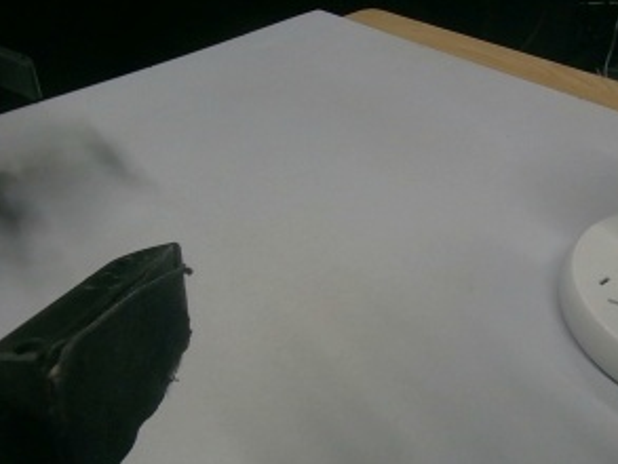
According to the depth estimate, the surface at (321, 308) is 26.3 cm from the camera.
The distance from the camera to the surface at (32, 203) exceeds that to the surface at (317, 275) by 9.9 cm.
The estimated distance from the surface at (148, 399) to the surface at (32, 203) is 36.2 cm.
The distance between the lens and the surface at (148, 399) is 7.5 cm.
